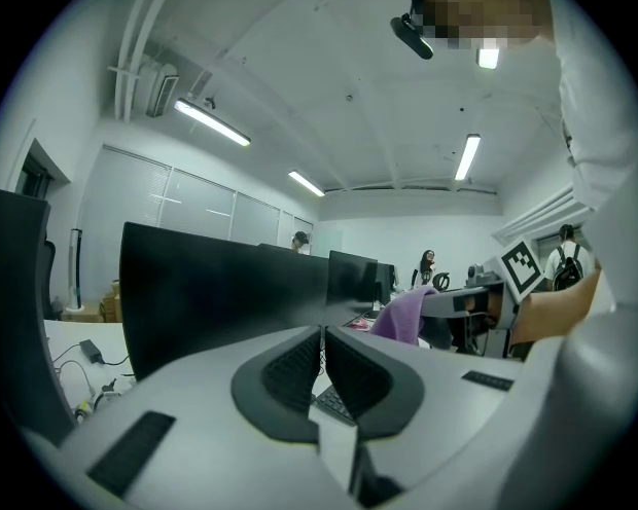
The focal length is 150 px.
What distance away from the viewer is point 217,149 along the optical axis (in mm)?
2223

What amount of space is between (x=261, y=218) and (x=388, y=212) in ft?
10.875

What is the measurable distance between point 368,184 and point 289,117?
2.629 meters

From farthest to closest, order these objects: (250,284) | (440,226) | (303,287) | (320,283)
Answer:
(440,226), (320,283), (303,287), (250,284)

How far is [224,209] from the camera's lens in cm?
254.2

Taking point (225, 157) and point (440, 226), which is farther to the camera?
point (440, 226)

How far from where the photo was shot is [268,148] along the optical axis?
3084mm

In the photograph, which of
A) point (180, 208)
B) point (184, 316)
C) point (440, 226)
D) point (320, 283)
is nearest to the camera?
point (184, 316)

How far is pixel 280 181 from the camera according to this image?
3.611m

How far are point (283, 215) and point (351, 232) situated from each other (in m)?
1.969

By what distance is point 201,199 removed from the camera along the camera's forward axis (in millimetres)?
2160

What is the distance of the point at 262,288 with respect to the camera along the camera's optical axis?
30.6cm

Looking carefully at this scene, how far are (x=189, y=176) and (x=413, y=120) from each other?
12.502 feet

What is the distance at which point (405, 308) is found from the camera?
0.600 ft

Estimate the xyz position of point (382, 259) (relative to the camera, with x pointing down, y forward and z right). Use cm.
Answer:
(12.8, 392.4, 167.6)

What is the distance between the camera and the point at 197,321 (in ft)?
0.612

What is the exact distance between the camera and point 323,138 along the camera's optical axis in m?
2.721

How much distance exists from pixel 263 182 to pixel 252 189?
1.245 feet

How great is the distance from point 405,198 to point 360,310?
13.514 ft

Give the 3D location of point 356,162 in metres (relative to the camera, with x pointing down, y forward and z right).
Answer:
(-2.292, 3.432, 0.926)

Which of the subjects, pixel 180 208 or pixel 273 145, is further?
pixel 273 145

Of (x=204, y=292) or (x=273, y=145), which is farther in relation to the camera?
(x=273, y=145)

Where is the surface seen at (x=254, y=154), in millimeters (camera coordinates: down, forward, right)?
(-2188, 2893, -1422)
